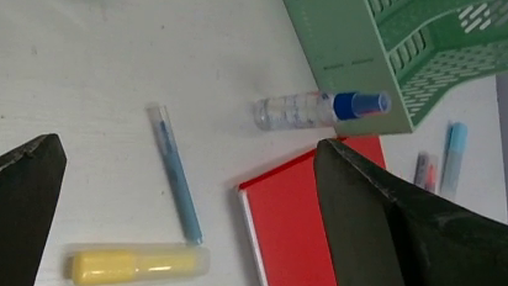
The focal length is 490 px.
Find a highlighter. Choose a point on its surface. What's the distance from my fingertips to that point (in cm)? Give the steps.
Where the fingertips would meet: pixel (186, 148), depth ≈ 14.9 cm
Highlighter: pixel (105, 264), depth ≈ 33.6 cm
Forward = object depth - fingertip depth = 33.6 - 14.9 = 18.7 cm
Right of the fingertips ≈ -6.3 cm
Down from the fingertips ≈ 10.2 cm
Distance = √(forward² + right² + down²) = √(18.7² + (-6.3)² + 10.2²) = 22.2 cm
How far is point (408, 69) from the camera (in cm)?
63.3
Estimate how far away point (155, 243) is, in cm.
38.2
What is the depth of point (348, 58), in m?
0.481
